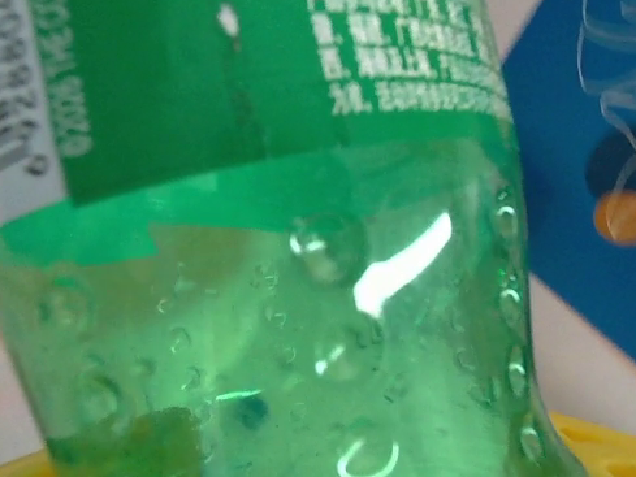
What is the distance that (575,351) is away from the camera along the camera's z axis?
0.66 metres

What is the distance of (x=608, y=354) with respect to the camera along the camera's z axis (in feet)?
2.06

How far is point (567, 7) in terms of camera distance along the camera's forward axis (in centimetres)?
55.2

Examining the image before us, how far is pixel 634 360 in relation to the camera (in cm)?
60.7

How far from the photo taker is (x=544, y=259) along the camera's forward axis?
25.61 inches

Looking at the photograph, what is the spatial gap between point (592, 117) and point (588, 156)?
4.5cm

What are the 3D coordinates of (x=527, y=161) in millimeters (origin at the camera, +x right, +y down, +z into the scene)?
(264, -97, 631)

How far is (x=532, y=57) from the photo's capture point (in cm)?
59.2

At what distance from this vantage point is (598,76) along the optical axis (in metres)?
0.55

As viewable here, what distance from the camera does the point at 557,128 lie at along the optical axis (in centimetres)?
59.6

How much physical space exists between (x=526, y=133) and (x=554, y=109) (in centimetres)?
4.4

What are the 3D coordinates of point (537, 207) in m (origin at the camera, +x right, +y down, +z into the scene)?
(0.281, -0.040, 0.638)

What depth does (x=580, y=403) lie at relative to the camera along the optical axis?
671 millimetres

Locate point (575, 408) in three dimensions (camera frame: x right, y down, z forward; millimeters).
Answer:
(355, 235, 678)
